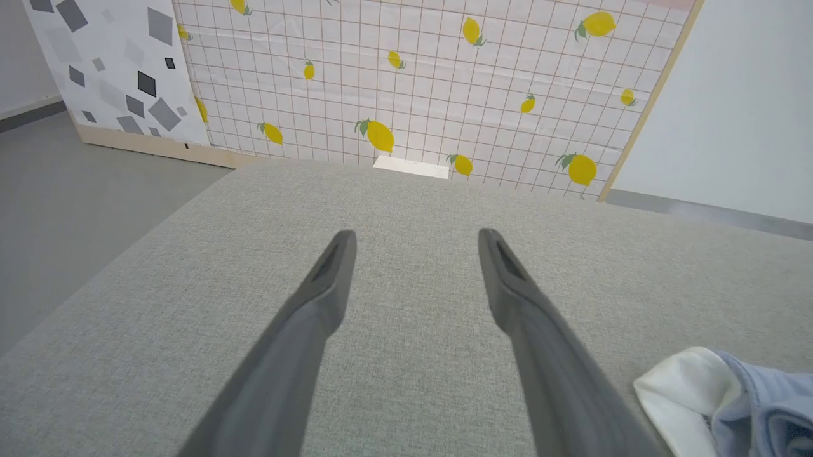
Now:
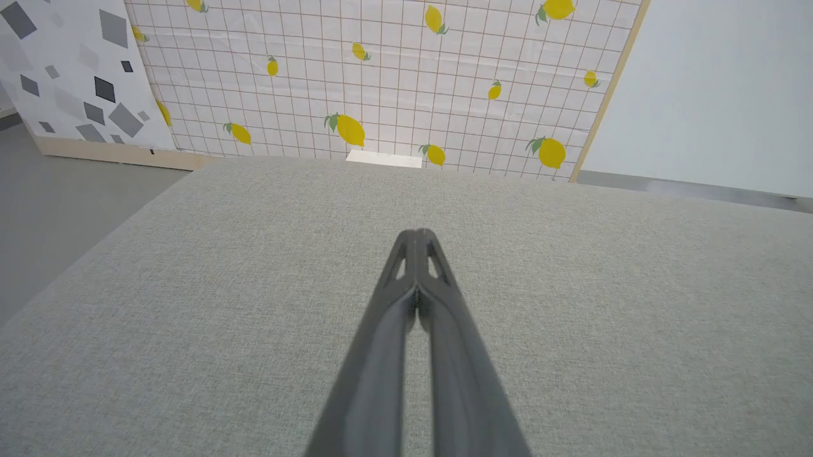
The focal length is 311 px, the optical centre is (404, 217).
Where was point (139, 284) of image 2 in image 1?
[187, 282]
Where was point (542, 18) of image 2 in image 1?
[582, 34]
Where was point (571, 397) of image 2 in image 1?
hidden
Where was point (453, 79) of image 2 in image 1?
[487, 91]
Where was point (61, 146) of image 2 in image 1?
[101, 136]
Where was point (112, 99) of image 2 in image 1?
[153, 93]
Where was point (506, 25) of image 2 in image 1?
[544, 40]
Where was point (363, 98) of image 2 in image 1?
[395, 105]
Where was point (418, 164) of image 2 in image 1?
[445, 173]
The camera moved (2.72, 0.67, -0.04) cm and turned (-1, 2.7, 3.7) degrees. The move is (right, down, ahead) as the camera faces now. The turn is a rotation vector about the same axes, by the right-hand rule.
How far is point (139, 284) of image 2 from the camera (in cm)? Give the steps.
Same point in image 1: (187, 282)
Lens distortion: too large to triangulate
Estimated depth ≈ 23.9 cm
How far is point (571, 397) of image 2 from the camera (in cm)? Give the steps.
Same point in image 1: hidden, so can't triangulate
Estimated depth ≈ 18.7 cm
